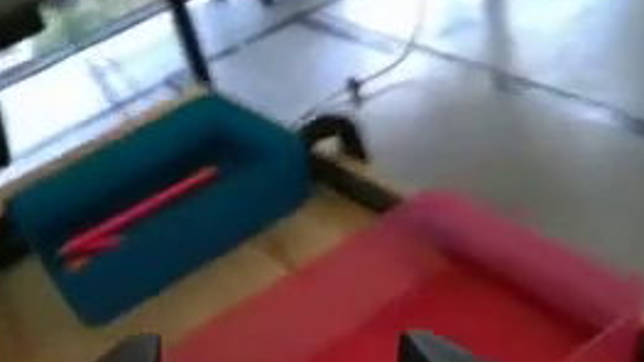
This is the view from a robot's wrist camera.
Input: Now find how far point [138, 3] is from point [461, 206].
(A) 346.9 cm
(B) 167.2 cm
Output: A
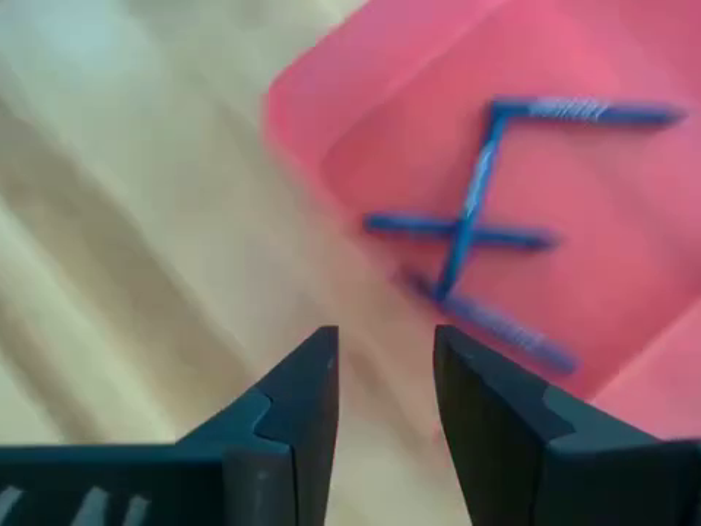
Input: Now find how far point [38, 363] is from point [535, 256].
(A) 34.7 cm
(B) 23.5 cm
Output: B
